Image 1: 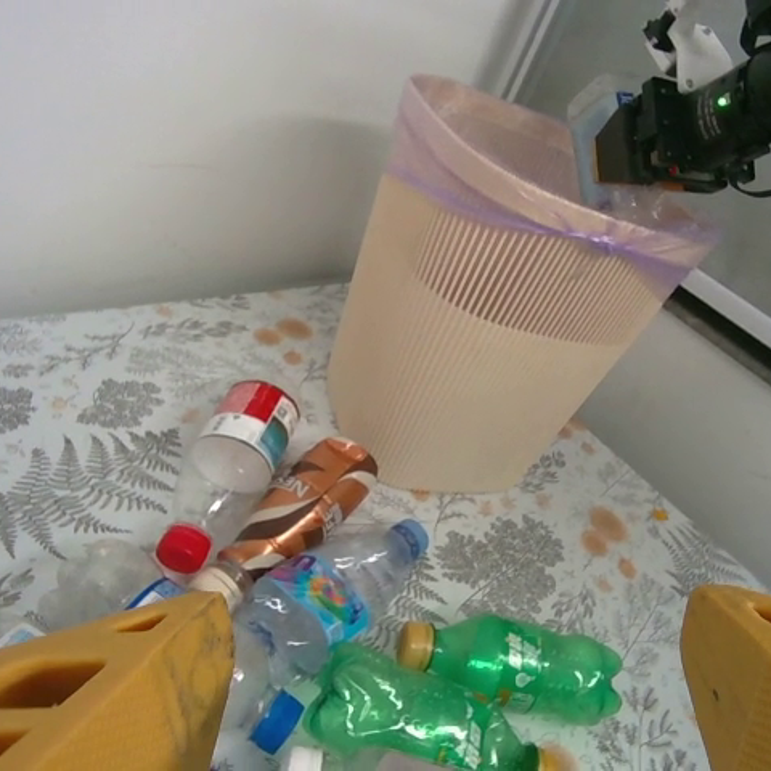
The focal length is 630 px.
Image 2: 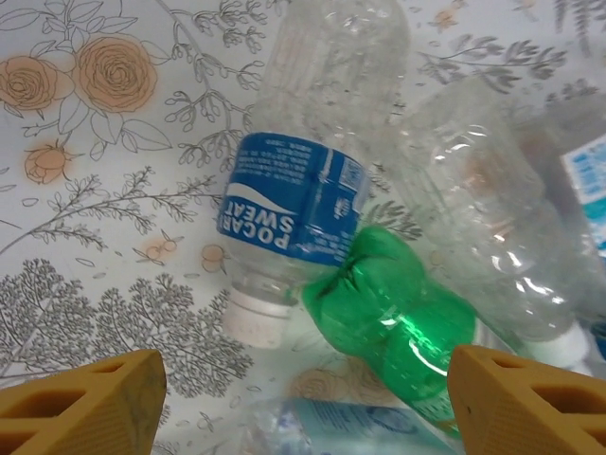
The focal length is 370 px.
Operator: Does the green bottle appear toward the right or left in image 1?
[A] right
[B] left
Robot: A
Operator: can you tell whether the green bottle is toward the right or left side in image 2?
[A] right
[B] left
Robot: A
